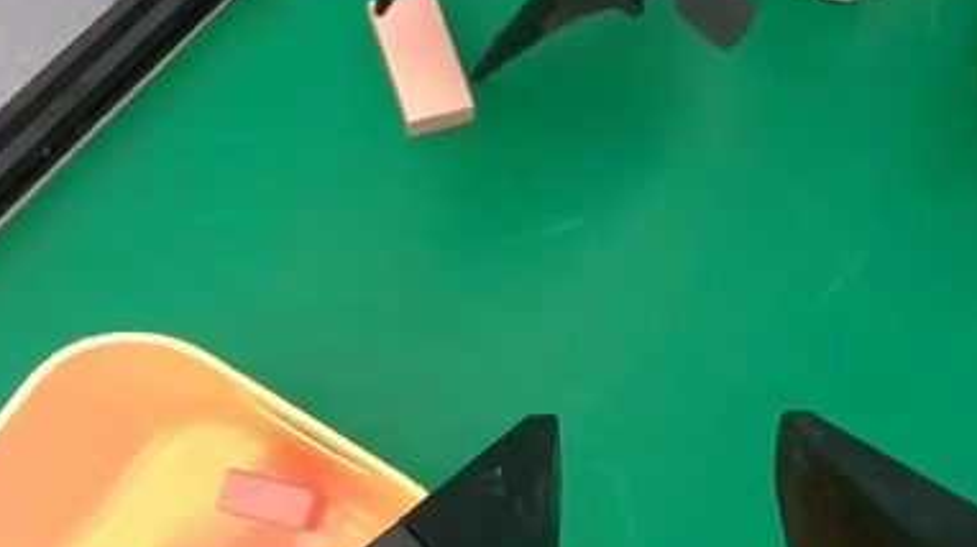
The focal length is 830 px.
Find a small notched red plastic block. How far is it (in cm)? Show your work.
Location: (262, 497)
Endpoints: (224, 489), (316, 511)
Apparent size = √((316 - 224)² + (511 - 489)²) = 95 px
Actual size ≈ 3.2 cm
Distance from the camera = focal length · actual size / apparent size = 830 · 3.2 / 95 = 28.0 cm
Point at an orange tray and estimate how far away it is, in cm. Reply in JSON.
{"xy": [154, 497], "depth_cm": 30.2}
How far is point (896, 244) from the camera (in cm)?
39.5
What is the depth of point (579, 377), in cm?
35.1
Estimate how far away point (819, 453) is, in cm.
8.8
